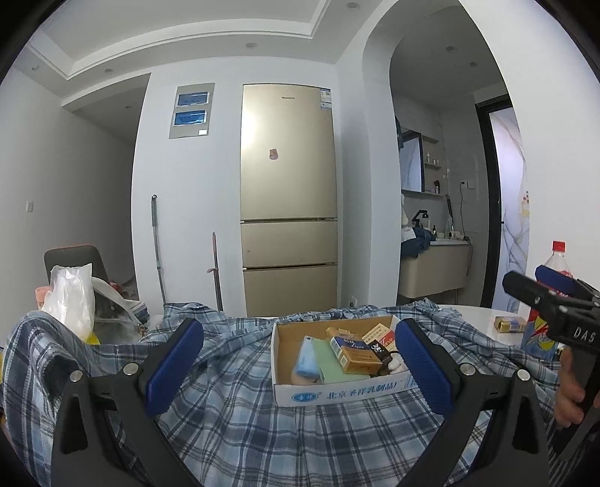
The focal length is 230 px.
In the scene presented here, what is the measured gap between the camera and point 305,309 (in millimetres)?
1280

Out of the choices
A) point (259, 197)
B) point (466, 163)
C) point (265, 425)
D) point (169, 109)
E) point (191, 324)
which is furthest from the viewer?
point (466, 163)

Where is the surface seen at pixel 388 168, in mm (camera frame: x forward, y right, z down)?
(1358, 576, -552)

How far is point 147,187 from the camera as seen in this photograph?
56.59 inches

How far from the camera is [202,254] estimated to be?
159.8 centimetres

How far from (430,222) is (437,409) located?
229.0cm

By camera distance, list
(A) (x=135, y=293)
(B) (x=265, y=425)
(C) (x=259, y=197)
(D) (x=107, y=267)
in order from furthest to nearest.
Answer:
1. (A) (x=135, y=293)
2. (D) (x=107, y=267)
3. (C) (x=259, y=197)
4. (B) (x=265, y=425)

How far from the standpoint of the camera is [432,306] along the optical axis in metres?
0.509

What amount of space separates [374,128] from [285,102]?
0.613 metres

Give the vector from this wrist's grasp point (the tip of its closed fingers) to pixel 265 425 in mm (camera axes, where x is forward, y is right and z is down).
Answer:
(77, -40, 164)

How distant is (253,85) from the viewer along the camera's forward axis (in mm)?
1041

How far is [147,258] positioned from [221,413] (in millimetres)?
1697

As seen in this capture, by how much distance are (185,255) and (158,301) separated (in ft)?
1.511

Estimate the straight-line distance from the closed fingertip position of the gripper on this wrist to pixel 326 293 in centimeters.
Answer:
118.7

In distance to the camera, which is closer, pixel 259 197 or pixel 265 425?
pixel 265 425

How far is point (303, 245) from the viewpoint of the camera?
1231mm

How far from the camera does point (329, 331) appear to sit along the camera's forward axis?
0.324 meters

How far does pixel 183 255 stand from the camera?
1.569 meters

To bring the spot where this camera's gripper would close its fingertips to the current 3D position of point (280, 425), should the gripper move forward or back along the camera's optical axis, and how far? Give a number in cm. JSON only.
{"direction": "forward", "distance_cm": 7.8}

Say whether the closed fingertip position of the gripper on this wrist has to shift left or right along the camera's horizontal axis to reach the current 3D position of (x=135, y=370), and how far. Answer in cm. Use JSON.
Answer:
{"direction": "left", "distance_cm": 6.1}

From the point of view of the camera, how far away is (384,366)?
0.285 m

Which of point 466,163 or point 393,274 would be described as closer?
point 393,274

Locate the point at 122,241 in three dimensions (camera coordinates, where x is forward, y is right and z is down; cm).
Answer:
(273.8, -268.8, -17.3)

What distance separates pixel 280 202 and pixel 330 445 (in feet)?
3.633

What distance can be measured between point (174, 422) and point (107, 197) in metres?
3.449

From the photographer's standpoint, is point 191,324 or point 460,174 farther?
point 460,174

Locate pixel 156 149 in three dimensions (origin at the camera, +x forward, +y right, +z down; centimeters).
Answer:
(140.8, -111.6, -80.3)
